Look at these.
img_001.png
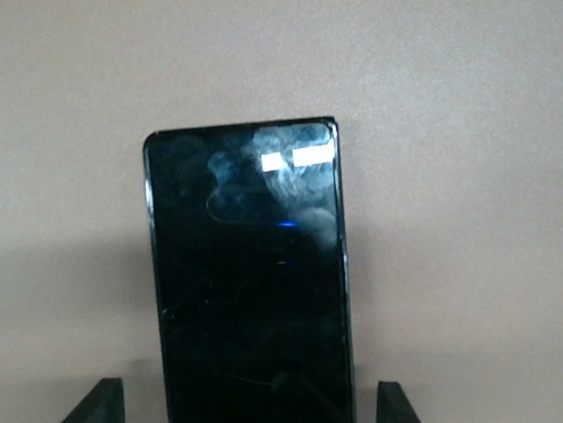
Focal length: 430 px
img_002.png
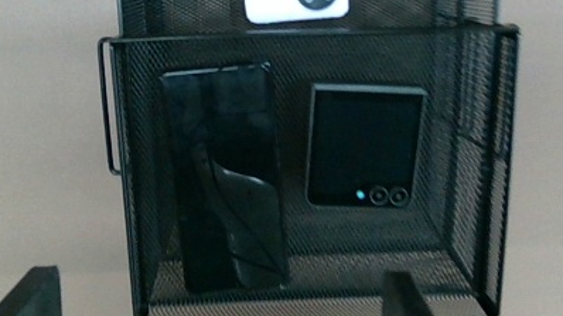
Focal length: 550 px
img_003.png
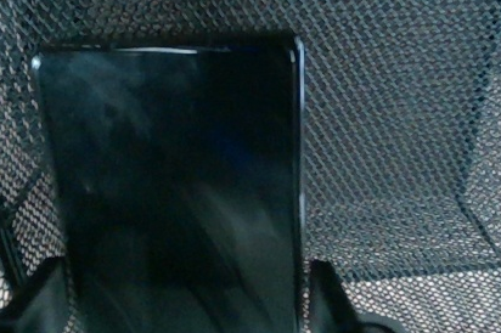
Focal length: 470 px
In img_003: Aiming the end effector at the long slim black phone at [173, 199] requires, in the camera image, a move up.
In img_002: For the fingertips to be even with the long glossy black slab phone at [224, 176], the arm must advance 19.4 cm.
